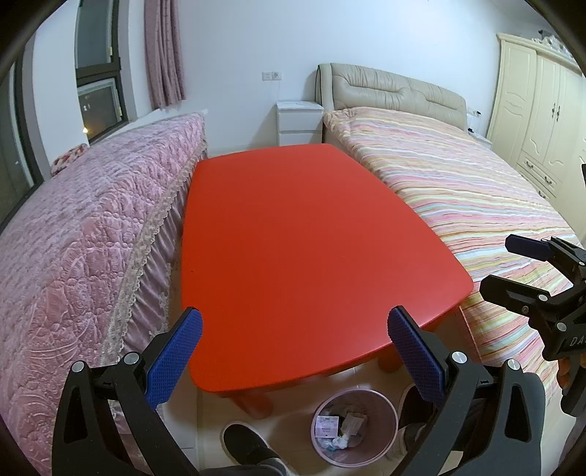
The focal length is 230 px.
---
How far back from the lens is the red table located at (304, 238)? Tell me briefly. 42.7 cm from the camera.
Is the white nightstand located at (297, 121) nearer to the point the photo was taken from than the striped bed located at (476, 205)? No
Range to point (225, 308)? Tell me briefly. Approximately 31.7 cm.
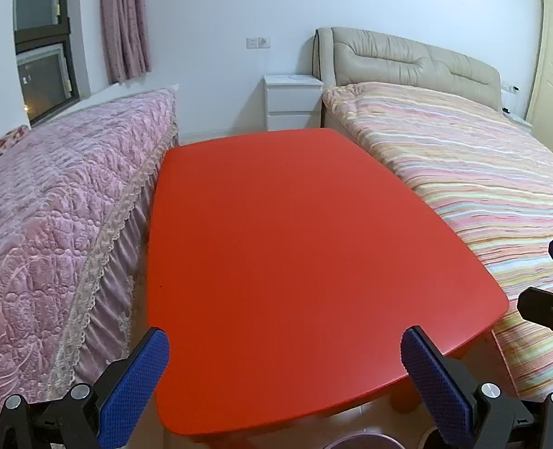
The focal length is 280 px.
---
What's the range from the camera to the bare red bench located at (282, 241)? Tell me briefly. Estimated at 43.9 cm.
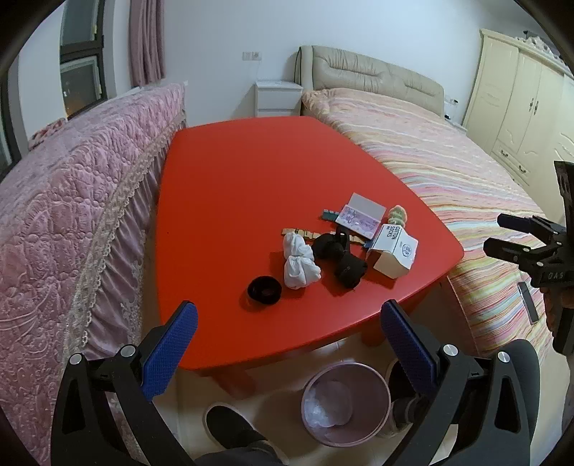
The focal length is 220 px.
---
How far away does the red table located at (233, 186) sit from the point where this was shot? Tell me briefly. 39.8 cm.
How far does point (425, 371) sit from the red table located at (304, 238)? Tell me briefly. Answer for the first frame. 36.7 cm
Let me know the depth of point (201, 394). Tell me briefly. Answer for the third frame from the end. Roughly 58.5 cm from the viewpoint.
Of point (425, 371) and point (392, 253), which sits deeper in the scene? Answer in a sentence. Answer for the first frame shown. The more distant is point (392, 253).
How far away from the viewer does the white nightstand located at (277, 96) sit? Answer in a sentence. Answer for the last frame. It's about 141.3 cm away.
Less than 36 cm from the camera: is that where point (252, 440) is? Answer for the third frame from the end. No
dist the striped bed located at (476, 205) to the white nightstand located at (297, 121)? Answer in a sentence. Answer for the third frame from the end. I get 137.8 cm.
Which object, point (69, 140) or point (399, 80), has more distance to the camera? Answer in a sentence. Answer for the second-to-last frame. I'd go with point (399, 80).
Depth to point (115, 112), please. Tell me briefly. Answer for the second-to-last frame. 56.1 cm, roughly.
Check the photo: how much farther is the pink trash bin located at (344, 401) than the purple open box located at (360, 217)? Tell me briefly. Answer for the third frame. Close to 17.4 cm.
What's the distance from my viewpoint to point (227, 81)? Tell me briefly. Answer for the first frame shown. Somewhere near 150.9 cm.
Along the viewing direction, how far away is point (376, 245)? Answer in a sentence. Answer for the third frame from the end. It's 41.4 cm away.
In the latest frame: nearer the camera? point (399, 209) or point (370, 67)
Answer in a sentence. Point (399, 209) is nearer the lens.
